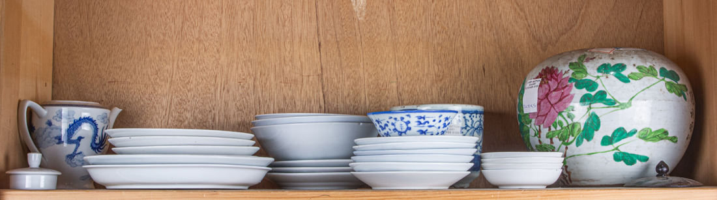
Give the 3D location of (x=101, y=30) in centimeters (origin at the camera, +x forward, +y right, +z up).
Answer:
(106, -51, 14)

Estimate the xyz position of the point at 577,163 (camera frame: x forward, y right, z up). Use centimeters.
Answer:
(85, 35, -10)

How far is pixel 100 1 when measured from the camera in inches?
42.2

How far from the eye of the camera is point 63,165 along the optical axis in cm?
86

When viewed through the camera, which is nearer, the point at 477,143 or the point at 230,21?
the point at 477,143

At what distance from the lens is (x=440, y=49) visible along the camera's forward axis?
1.09 metres

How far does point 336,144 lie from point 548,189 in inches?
13.3

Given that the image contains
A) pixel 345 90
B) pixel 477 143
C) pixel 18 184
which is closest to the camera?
pixel 18 184

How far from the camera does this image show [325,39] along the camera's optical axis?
109 centimetres

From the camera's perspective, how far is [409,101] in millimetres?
1071

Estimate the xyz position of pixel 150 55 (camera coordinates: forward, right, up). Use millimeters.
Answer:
(1061, -413, 88)

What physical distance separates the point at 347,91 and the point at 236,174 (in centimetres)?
37

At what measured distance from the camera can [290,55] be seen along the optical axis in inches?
42.7

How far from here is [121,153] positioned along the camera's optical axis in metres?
0.77

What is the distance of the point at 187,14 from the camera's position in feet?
3.55

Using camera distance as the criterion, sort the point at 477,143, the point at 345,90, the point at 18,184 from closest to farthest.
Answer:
the point at 18,184
the point at 477,143
the point at 345,90

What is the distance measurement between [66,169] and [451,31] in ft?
2.46

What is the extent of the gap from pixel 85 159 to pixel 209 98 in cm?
34

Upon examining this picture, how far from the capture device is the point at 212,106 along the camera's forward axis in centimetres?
106

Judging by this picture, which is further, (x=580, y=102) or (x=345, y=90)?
(x=345, y=90)

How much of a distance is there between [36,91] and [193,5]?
0.33 meters

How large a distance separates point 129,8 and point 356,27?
0.46 meters

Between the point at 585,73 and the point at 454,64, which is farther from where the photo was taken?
the point at 454,64
